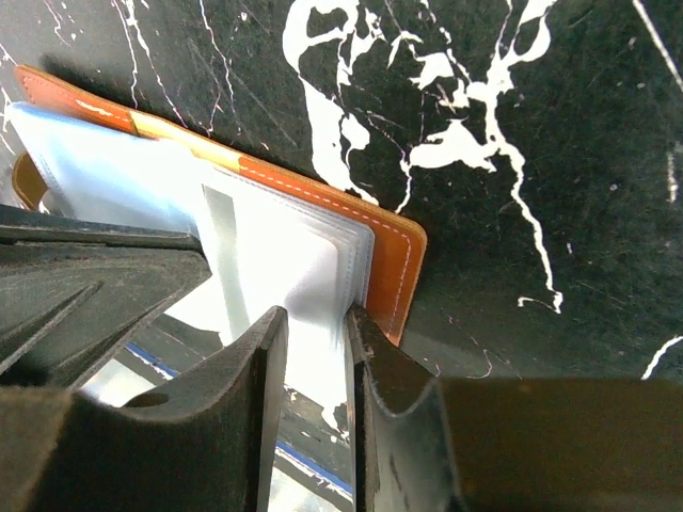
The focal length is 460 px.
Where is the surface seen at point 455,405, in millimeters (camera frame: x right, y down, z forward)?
(9, 11, 34)

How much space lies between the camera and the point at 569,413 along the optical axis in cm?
3.2

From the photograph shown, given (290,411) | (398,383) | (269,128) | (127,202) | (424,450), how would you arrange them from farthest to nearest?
(290,411) → (127,202) → (269,128) → (398,383) → (424,450)

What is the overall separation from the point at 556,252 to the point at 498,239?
1.2 cm

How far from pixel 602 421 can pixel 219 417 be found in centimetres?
5.0

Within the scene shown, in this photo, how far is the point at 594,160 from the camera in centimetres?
8.4

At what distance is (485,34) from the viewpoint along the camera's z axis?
0.263ft

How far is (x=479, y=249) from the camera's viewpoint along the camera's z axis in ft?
0.365

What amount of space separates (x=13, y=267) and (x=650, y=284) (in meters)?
0.160

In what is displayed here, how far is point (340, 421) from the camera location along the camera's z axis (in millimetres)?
228

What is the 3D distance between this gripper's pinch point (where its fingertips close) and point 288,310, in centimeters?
1.6

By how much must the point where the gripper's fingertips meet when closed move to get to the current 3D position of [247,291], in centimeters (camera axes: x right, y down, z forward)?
(-2.5, -0.6, 1.9)

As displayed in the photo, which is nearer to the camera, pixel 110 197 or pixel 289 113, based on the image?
pixel 289 113

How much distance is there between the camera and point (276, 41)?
4.09 inches

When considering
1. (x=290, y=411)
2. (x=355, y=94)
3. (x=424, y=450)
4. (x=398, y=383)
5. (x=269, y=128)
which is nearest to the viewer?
(x=424, y=450)

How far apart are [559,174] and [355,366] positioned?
0.056m

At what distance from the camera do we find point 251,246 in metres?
0.149

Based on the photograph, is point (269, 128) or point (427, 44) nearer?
point (427, 44)

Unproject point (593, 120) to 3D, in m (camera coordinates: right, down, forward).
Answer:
(0.044, -0.023, 0.080)

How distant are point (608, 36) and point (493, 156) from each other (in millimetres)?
28

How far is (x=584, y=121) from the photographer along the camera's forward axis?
81 mm

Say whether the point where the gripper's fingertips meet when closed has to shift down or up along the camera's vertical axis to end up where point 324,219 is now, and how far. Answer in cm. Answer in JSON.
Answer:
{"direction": "up", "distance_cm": 2.9}

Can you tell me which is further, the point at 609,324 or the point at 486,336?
the point at 486,336

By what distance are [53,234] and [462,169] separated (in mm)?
125

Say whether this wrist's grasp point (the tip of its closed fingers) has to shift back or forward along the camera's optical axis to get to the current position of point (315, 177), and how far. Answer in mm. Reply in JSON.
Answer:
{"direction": "back", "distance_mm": 23}

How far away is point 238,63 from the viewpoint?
11.4cm

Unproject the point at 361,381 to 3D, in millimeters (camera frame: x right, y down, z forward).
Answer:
(4, 25, 91)
